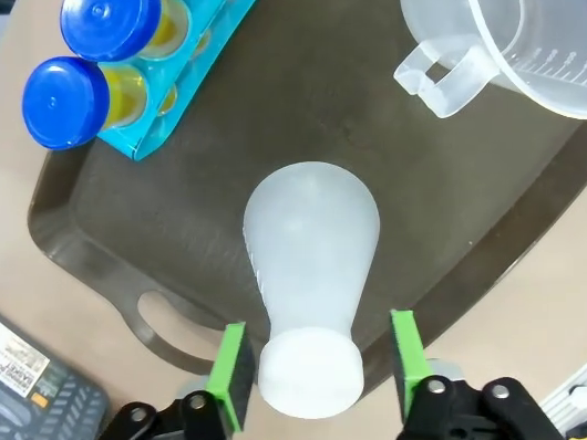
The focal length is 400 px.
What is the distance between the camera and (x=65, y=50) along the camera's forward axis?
0.218 m

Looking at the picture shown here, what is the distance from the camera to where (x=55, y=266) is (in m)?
0.294

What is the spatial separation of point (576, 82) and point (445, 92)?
66mm

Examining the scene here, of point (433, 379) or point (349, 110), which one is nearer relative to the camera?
point (433, 379)

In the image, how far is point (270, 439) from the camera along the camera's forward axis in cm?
37.5

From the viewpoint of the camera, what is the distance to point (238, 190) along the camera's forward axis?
0.254m

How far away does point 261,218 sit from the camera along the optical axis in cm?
21.3

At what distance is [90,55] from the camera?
0.112m

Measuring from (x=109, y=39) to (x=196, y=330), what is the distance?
0.245 m

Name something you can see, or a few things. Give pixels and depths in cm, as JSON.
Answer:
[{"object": "turquoise rack", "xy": [204, 62], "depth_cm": 20.3}, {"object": "translucent white conical flask", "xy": [310, 262], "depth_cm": 16.2}]

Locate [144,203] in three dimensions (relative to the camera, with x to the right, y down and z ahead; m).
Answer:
(-0.101, -0.011, 0.261)

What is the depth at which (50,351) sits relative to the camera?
33.9cm

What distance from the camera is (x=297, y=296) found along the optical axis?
14.4cm

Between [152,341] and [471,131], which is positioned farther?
[152,341]

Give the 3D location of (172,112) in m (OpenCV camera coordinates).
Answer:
(-0.066, -0.060, 0.210)

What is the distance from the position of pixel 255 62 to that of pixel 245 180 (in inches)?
2.90

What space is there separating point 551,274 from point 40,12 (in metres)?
0.425

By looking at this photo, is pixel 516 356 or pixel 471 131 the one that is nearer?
pixel 471 131
